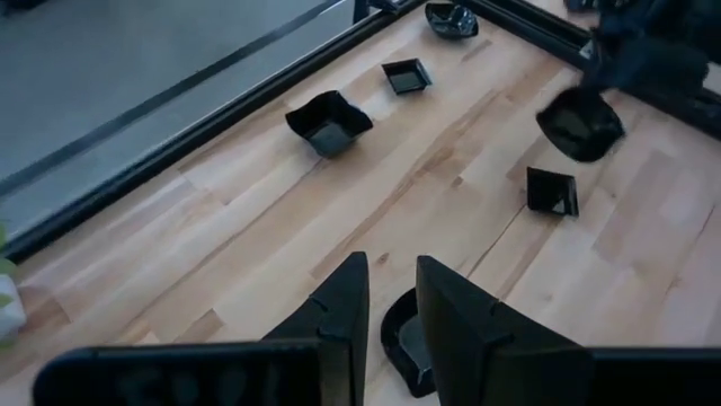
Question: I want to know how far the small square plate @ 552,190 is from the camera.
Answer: 45.1 centimeters

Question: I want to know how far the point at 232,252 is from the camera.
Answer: 40.6 centimeters

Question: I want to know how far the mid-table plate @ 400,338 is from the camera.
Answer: 35.9 centimeters

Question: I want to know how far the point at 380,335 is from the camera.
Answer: 36.8 centimeters

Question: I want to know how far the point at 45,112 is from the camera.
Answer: 162.9 centimeters

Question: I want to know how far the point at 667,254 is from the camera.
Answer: 42.9 centimeters

